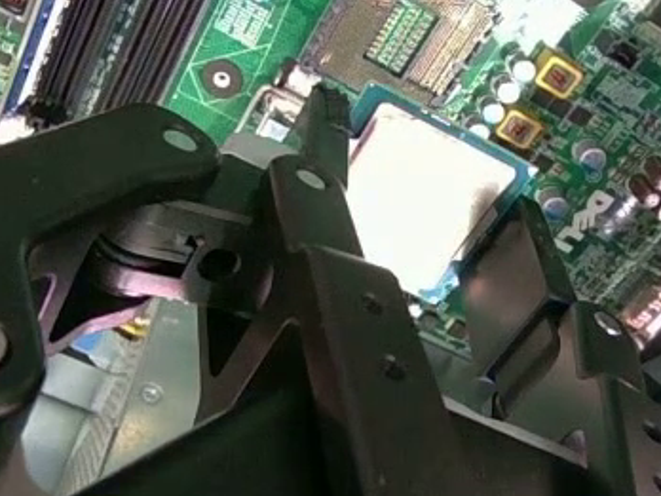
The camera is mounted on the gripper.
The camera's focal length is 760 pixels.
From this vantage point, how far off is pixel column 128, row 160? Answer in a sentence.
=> The range from the camera to pixel column 128, row 160 is 0.099 m.
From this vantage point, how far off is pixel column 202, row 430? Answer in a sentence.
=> The range from the camera to pixel column 202, row 430 is 0.074 m.
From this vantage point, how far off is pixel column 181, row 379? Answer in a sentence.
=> The range from the camera to pixel column 181, row 379 is 0.204 m.
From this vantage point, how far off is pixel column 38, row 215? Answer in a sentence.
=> The range from the camera to pixel column 38, row 215 is 0.084 m.
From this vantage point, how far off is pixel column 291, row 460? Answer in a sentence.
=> The range from the camera to pixel column 291, row 460 is 0.074 m.
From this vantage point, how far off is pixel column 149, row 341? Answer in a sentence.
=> The range from the camera to pixel column 149, row 341 is 0.209 m.
